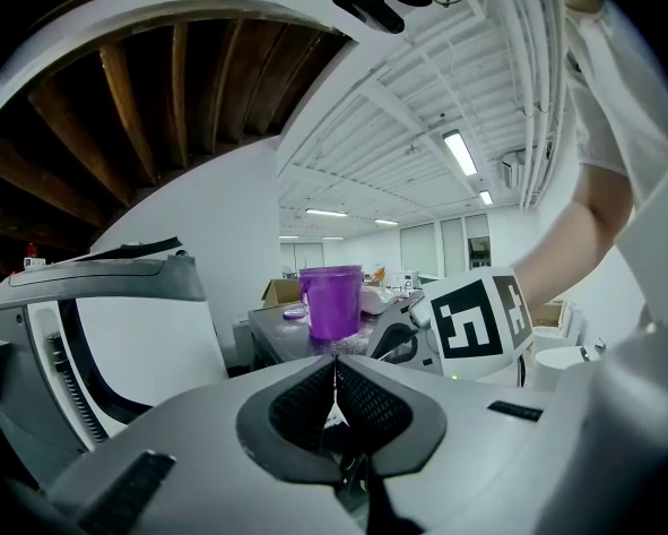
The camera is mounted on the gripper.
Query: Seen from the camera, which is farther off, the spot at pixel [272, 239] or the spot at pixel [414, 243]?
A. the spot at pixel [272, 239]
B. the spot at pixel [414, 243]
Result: B
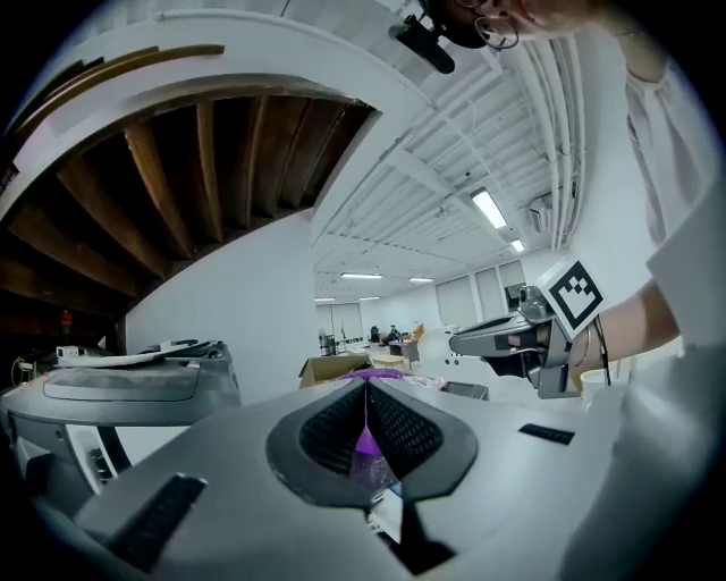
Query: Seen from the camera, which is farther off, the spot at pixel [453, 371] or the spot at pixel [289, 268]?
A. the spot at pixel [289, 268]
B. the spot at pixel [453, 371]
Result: B
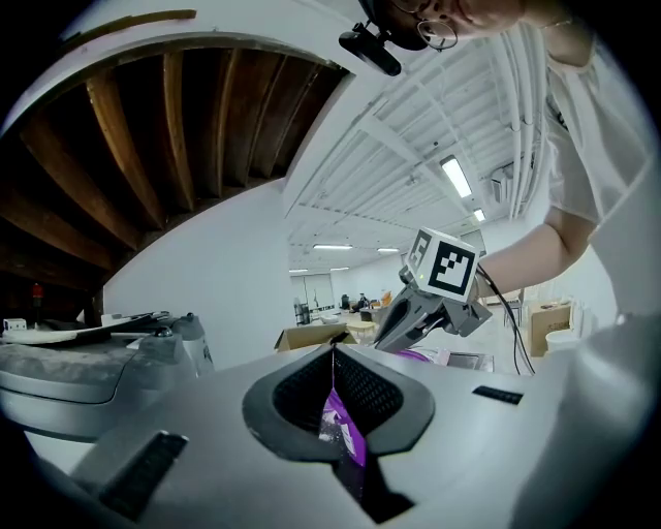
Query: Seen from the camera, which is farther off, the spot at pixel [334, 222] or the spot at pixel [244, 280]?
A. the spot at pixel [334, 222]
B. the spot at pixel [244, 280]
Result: A
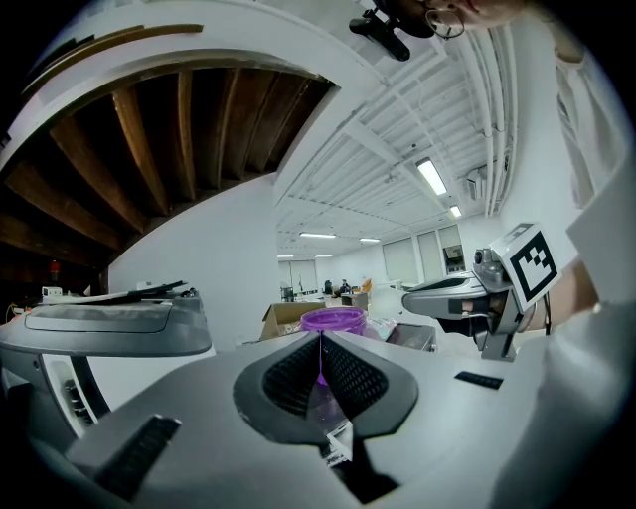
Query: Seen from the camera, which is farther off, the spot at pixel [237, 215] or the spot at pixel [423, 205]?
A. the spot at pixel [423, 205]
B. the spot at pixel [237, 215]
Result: A
